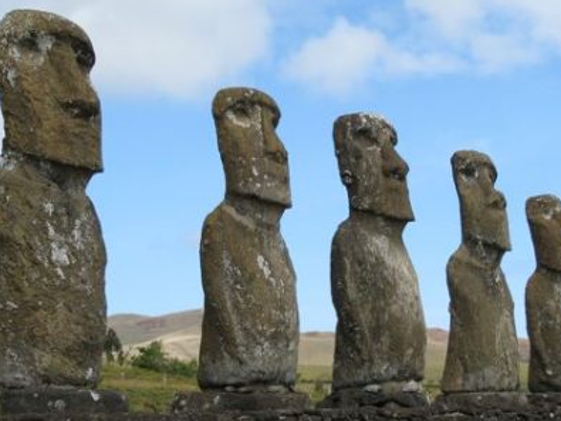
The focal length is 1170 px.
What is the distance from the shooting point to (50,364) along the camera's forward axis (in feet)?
35.1

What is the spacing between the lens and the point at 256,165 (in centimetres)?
1325

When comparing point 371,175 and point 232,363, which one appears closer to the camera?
point 232,363

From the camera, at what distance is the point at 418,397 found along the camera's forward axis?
1472 cm

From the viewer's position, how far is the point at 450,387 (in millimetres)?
16215

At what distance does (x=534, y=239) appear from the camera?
1956 centimetres

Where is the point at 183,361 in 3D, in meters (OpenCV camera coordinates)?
(-2.77, 4.34, 33.53)

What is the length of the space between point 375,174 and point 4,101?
18.5 ft

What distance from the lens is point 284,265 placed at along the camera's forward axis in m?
13.3

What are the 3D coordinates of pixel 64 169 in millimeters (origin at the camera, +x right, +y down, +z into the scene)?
(-2063, -386, 11277)

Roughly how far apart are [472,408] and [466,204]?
3.24m

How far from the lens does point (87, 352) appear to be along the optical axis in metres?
11.1

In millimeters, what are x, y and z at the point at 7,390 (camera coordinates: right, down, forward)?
(-2423, 1599, 10446)

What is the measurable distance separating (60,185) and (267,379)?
3197 mm

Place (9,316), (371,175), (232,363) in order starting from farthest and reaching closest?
1. (371,175)
2. (232,363)
3. (9,316)

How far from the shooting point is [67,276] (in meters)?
11.0

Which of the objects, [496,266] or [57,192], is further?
[496,266]

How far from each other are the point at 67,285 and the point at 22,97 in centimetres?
181

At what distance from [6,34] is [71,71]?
696mm

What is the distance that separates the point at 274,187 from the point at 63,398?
3.88 m

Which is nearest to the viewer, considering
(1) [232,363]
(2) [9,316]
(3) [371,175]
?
(2) [9,316]

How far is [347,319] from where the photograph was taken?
14618 mm

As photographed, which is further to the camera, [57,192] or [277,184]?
[277,184]
